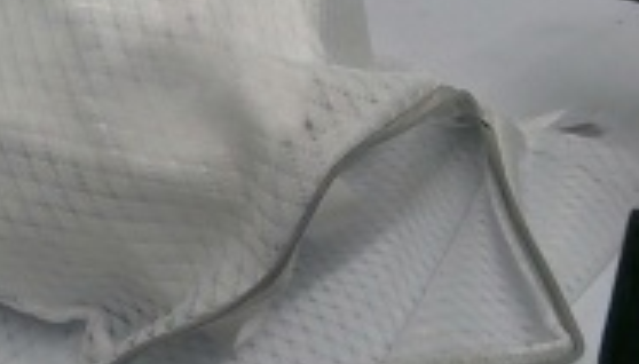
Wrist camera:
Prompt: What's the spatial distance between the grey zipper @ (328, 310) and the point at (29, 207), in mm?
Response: Looks like 100 millimeters.

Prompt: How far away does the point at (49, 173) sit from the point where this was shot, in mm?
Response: Its depth is about 194 millimeters.

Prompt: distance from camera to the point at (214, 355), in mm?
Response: 222 millimeters from the camera.

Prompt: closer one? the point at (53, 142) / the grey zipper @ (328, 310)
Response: The point at (53, 142) sits closer.

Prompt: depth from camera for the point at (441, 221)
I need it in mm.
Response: 290 millimeters from the camera.

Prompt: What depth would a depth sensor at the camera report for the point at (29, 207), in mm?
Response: It's 196 millimeters away.

